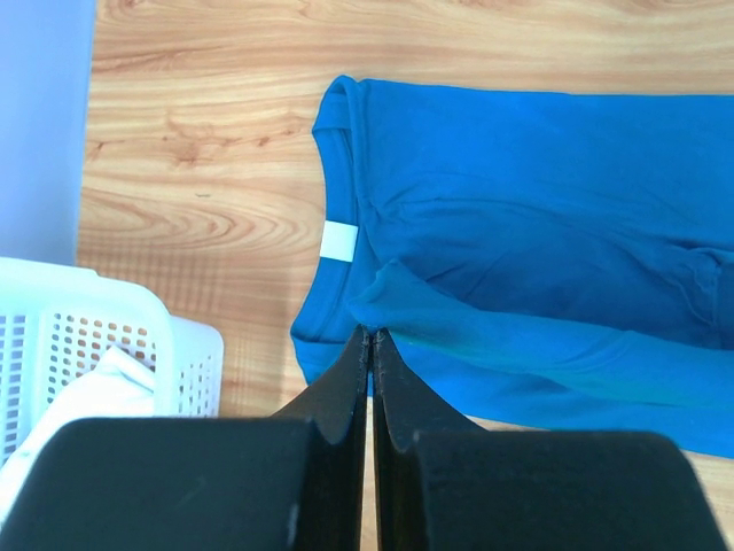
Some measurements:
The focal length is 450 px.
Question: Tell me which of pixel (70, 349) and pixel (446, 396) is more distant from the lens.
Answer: Pixel (70, 349)

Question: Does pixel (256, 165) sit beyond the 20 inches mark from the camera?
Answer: No

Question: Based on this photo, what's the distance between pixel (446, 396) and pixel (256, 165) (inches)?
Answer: 8.6 inches

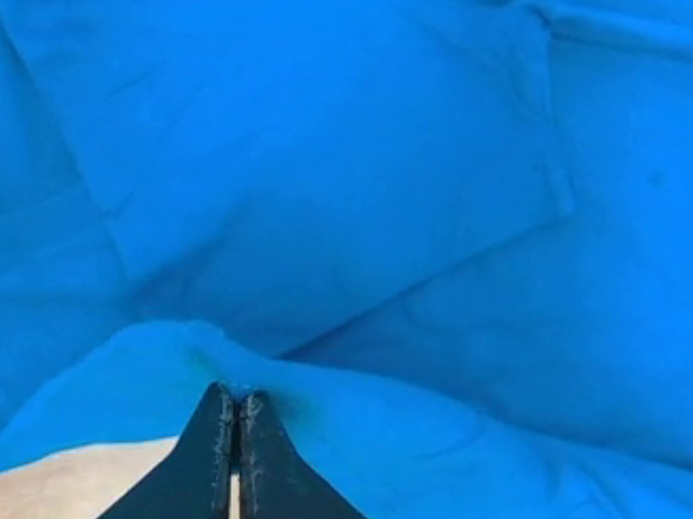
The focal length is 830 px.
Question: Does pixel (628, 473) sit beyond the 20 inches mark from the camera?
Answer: No

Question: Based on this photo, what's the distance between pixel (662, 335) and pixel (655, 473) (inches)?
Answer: 2.0 inches

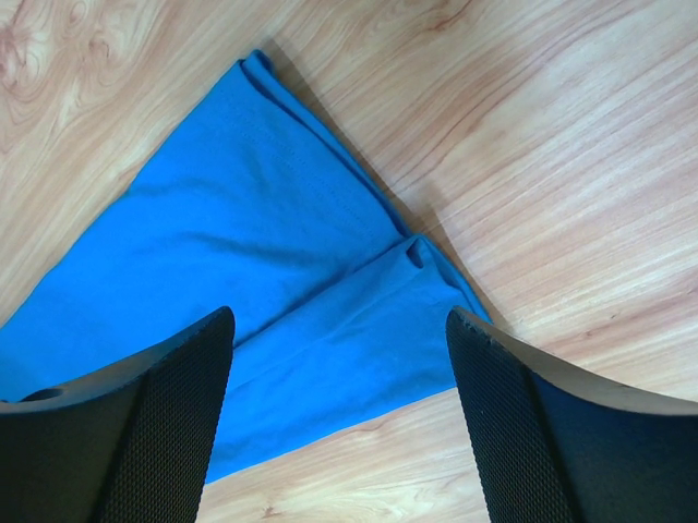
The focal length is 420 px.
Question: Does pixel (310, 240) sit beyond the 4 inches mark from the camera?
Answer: Yes

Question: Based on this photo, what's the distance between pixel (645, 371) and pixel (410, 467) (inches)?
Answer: 6.3 inches

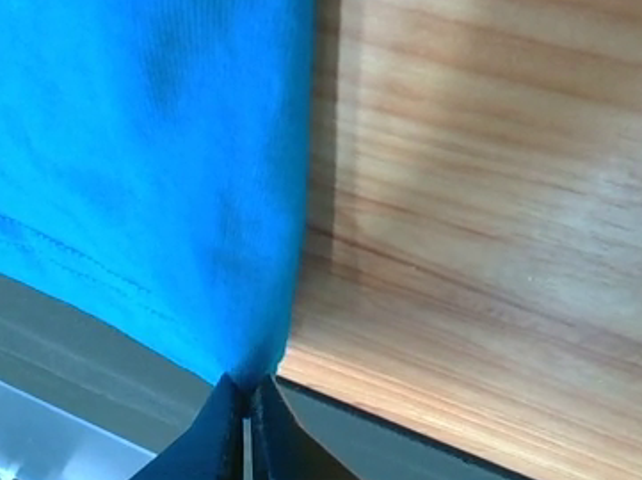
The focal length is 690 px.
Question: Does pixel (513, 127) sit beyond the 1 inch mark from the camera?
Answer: Yes

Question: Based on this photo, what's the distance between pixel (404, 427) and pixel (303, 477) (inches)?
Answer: 3.6 inches

